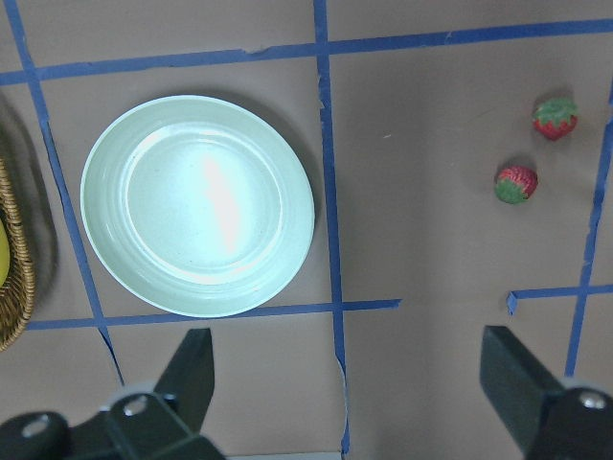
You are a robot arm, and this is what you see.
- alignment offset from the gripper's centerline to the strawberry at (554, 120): right by 170 mm, then up by 82 mm
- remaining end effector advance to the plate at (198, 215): 242 mm
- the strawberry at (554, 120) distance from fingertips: 284 mm
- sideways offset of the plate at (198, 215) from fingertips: left by 119 mm
